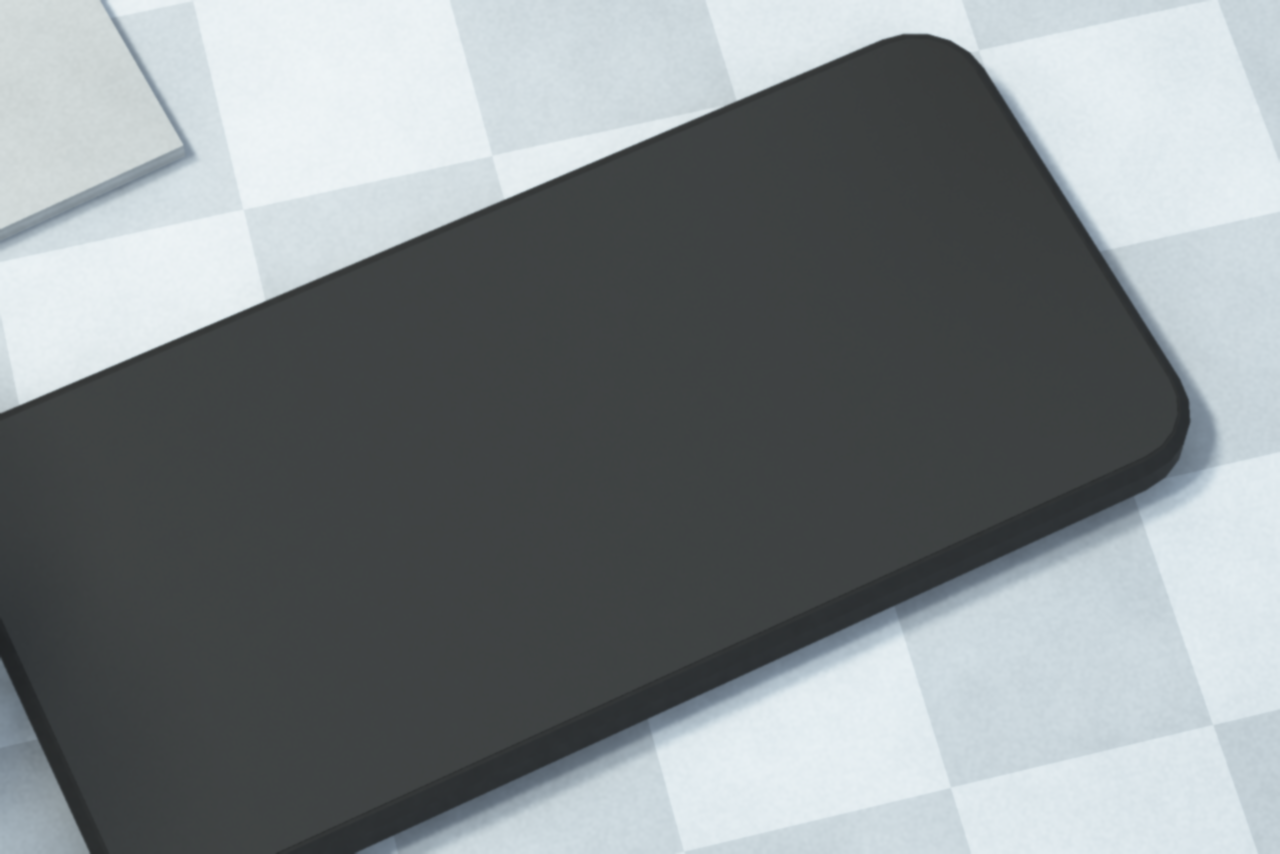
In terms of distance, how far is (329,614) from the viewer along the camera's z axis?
501 mm

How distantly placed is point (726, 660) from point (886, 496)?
32mm

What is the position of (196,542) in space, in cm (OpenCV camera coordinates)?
(-5.9, 1.5, 50.6)

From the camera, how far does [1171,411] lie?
515 mm

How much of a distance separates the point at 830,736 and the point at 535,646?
4.1 cm

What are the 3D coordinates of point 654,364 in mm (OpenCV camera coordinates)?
(2, -8, 518)

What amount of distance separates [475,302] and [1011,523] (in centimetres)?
7.9

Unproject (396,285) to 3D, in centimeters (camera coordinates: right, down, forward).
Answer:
(-3.3, -1.9, 52.3)

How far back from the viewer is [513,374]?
0.517 m

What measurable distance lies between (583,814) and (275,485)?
60mm

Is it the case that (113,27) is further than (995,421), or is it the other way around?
(113,27)

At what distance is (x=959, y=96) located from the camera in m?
0.537

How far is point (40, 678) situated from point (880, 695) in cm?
11.0

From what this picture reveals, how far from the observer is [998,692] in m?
0.505

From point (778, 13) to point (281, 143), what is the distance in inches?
2.92

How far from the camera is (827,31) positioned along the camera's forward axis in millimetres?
552

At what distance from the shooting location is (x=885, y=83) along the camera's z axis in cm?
53.8

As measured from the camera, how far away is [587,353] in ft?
1.701

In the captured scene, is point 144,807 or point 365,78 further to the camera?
point 365,78

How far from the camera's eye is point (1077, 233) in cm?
52.7

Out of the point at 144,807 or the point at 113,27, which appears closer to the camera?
the point at 144,807
